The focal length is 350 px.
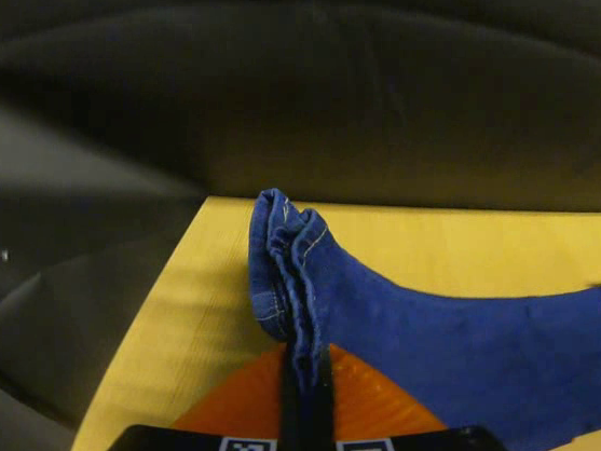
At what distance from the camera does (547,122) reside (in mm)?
254

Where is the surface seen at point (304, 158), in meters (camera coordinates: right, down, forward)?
(0.004, -0.075, 0.330)

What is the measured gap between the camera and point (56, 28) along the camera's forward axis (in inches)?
7.92

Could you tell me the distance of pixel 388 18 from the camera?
194mm

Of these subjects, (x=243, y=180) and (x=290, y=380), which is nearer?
(x=290, y=380)

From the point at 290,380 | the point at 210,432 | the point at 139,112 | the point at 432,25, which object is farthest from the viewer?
the point at 139,112

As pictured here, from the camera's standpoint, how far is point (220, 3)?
0.193 metres

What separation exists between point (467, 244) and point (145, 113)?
38.7 cm

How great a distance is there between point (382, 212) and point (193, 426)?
36.0 cm

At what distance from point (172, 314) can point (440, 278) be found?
0.284 m

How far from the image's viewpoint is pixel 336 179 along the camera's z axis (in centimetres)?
35.7

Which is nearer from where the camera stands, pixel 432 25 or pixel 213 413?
pixel 213 413

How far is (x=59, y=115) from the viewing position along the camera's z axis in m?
0.283

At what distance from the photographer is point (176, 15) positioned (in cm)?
20.1

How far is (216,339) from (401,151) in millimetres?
266

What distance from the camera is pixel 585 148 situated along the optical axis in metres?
0.273

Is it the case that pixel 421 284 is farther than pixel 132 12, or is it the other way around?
pixel 421 284

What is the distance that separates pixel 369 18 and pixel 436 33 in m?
0.051

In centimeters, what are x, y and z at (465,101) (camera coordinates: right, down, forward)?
(13.9, -11.6, 24.9)

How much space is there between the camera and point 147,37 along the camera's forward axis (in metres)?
0.216

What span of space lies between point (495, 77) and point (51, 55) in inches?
15.77

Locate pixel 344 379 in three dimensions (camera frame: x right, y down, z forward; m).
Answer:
(0.015, 0.063, 0.113)

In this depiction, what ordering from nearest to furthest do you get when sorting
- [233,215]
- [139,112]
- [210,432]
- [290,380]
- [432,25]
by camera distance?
[210,432] → [290,380] → [432,25] → [139,112] → [233,215]
